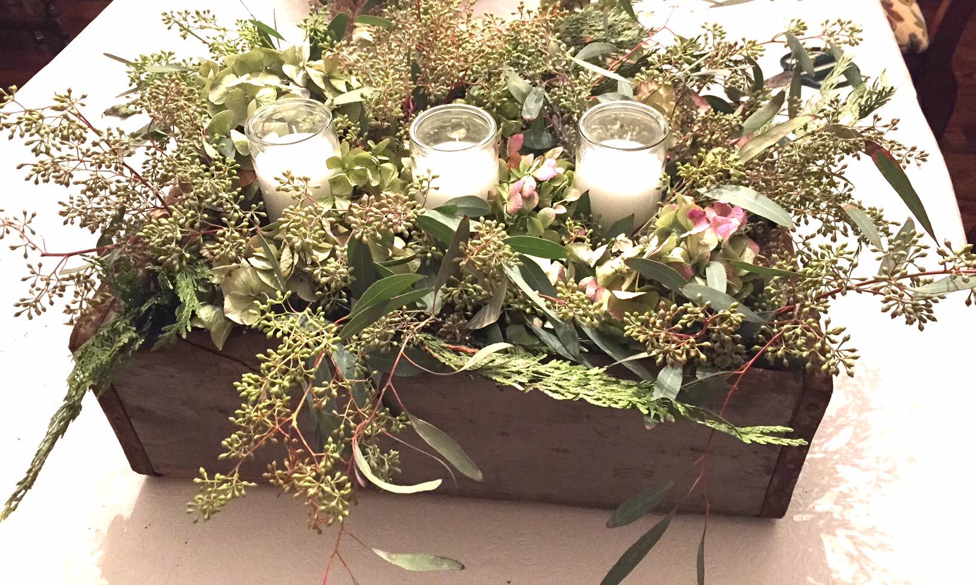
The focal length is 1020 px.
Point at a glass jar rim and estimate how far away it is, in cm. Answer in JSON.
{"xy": [633, 109], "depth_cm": 71.0}
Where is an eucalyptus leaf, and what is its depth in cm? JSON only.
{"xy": [750, 202], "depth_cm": 66.7}
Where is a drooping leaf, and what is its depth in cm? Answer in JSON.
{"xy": [899, 183], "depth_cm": 63.9}
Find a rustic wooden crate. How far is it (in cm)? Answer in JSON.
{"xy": [491, 432], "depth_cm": 66.0}
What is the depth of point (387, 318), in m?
0.62
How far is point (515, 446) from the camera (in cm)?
66.9
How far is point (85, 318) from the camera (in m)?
0.66
